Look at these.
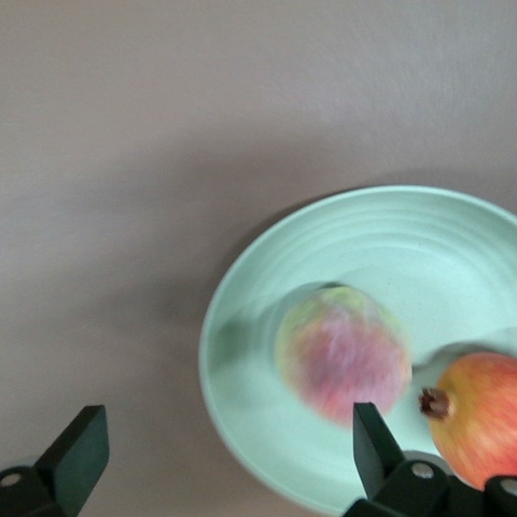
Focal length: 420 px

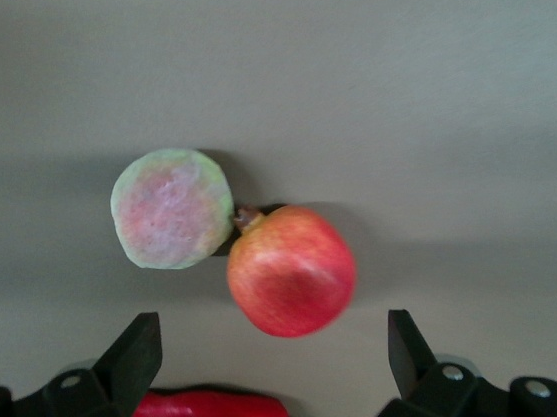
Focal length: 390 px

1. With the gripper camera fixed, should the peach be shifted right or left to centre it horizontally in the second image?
right
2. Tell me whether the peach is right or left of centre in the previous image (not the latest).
right
